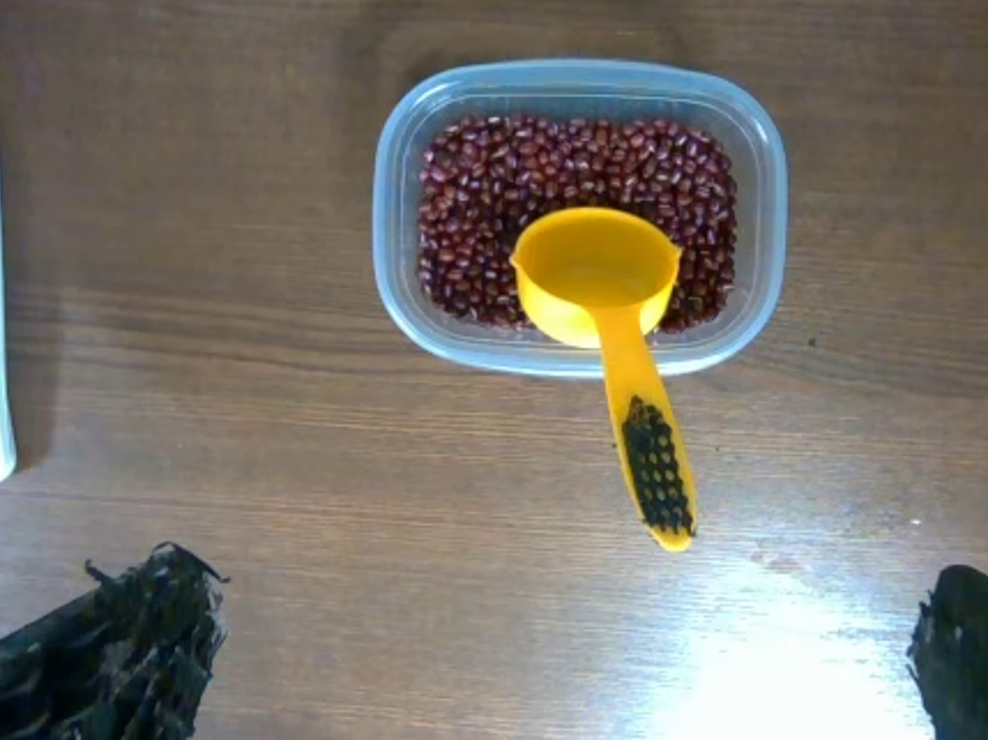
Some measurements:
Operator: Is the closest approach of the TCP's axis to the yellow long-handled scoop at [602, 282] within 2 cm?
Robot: no
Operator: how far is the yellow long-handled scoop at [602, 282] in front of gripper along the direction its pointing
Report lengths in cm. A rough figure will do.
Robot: Still 20 cm.
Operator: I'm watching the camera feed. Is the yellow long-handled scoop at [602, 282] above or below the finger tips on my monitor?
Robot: The yellow long-handled scoop at [602, 282] appears above the finger tips in the 2D image.
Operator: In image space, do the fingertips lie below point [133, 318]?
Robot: Yes.
